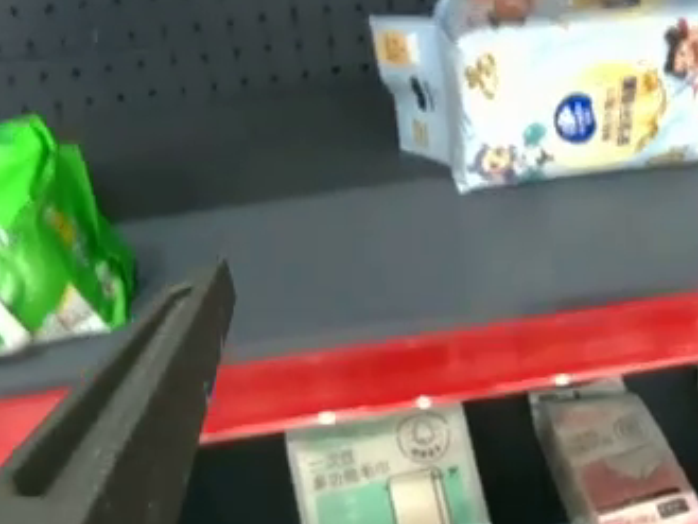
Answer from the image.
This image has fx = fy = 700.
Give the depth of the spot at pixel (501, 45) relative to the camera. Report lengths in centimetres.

About 39.2 centimetres.

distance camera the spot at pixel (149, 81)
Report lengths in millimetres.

It's roughly 614 millimetres from the lens.

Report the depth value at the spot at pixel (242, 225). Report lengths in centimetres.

Close to 47.7 centimetres.

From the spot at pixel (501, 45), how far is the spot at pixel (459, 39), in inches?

Roughly 1.0 inches in a straight line.

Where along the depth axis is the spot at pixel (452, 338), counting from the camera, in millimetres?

The depth is 363 millimetres.

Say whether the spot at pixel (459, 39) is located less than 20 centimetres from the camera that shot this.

No

